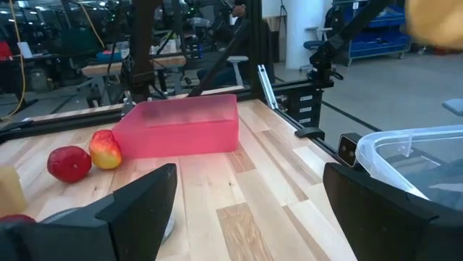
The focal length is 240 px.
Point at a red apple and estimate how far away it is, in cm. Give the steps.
Position in the image: (69, 160)
Edge pixels: (60, 180), (77, 146)
Size in pixels = √((77 − 60)² + (180 − 146)²) = 38 px
Real size ≈ 6.4 cm
Depth = focal length × real size ÷ size in pixels = 240 × 6.4 ÷ 38 = 40.4 cm
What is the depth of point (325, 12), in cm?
372.2
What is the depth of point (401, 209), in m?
0.07
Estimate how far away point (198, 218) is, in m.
0.32
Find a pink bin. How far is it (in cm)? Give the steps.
Position in the image: (187, 126)
Edge pixels: (114, 132), (238, 122)
Size in pixels = √((238 − 114)² + (132 − 122)²) = 124 px
Real size ≈ 23.8 cm
Depth = focal length × real size ÷ size in pixels = 240 × 23.8 ÷ 124 = 46.1 cm
